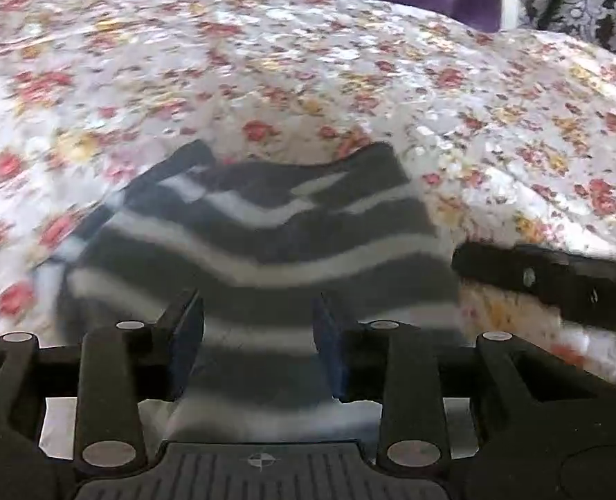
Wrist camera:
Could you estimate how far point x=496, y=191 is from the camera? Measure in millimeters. 393 mm
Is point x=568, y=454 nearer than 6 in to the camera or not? yep
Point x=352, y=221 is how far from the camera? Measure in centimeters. 26.8 cm
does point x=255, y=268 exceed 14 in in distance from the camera nope
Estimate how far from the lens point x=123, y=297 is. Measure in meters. 0.217 m
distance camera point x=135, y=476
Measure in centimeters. 6.1 cm
